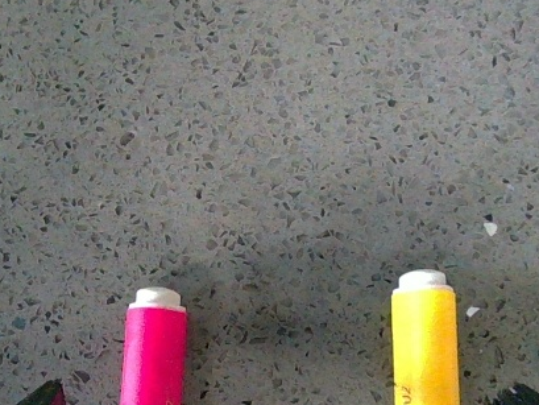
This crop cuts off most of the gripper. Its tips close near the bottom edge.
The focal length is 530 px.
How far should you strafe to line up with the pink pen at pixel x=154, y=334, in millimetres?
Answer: 26 millimetres to the left to line up with the pink pen at pixel x=154, y=334.
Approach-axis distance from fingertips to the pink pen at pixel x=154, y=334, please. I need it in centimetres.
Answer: 2.7 centimetres in the pointing direction.
